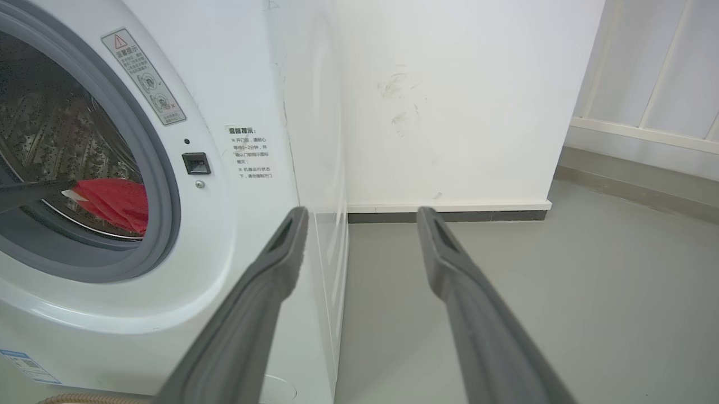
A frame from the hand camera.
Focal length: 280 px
Q: Say whether the spot at pixel <481, 243> is located less than 1.9 m from the camera that shot this. Reply YES or NO.
A: YES
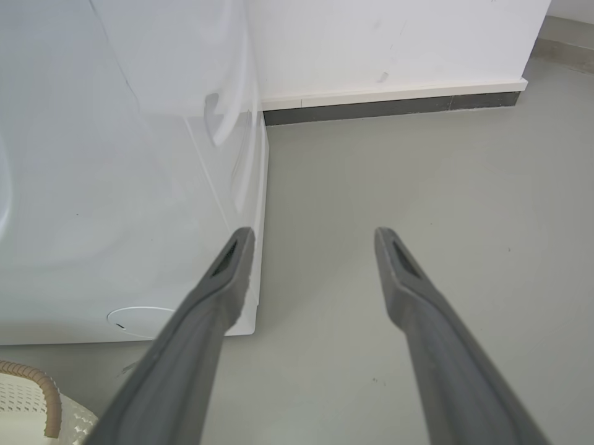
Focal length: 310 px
Q: Say whether the spot at pixel <386, 164> is located less than 0.3 m from the camera that shot this. Reply YES or NO.
A: NO
